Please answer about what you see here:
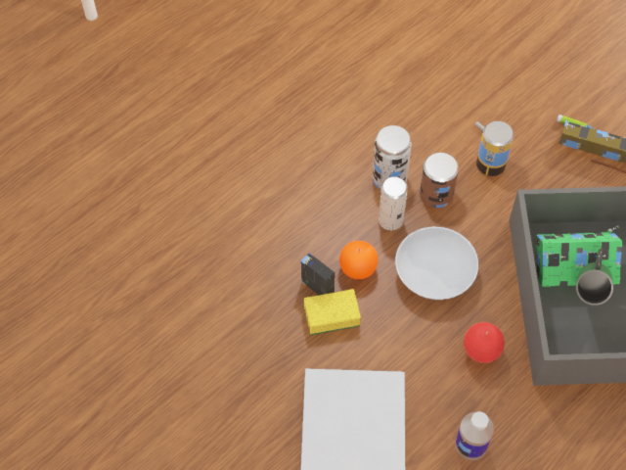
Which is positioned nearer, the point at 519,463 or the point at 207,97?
the point at 519,463

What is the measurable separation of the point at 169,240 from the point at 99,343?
27.0cm

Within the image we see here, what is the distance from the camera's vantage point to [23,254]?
223.7 cm

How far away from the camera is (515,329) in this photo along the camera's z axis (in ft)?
7.021

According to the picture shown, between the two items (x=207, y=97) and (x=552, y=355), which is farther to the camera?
(x=207, y=97)

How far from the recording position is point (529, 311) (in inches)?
82.29

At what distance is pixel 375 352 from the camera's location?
2.117 metres

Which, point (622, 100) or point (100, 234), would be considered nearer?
point (100, 234)

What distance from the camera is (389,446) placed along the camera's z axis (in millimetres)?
1993

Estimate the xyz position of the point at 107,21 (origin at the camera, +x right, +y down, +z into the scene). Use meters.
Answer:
(-0.499, -0.518, 2.568)

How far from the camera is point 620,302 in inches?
85.30

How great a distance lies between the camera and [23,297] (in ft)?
7.169

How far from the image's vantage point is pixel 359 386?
6.744 feet

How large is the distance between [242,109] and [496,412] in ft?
2.956

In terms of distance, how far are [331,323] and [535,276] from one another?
411 mm

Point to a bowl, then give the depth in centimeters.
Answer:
[436,262], 221.5 centimeters

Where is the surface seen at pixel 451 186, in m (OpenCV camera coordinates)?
(0.291, -0.102, 2.227)

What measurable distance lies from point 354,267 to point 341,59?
23.56 inches
